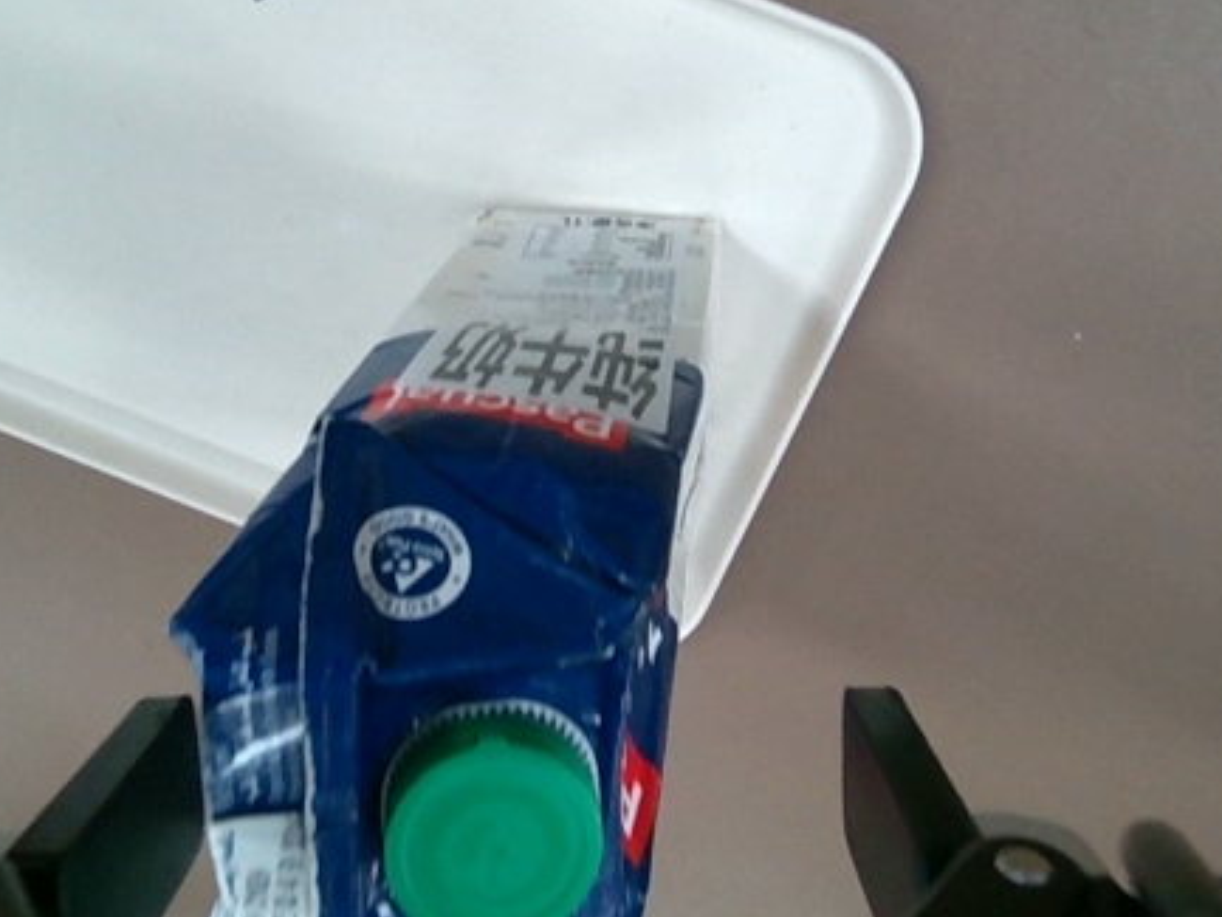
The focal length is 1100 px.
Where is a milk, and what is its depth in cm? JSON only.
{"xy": [503, 565], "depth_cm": 16.0}
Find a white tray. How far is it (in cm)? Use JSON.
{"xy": [167, 167], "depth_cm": 33.9}
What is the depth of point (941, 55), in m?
0.304
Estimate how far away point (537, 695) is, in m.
0.153
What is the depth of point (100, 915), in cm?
11.8
